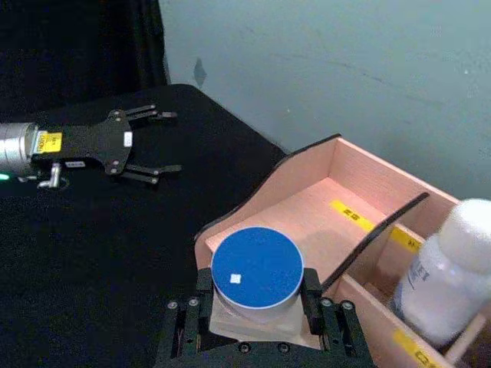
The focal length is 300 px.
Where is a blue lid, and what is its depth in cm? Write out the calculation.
Pixel: (256, 264)
Edge pixels: (211, 267), (302, 267)
Span in pixels = 302 − 211 = 91 px
Real span ≈ 4.5 cm
Depth = focal length × real span ÷ span in pixels = 300 × 4.5 ÷ 91 = 14.8 cm
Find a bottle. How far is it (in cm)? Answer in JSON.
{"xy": [443, 289], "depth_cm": 17.4}
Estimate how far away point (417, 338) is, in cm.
19.4
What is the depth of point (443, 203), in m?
0.26
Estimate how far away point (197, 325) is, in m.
0.12
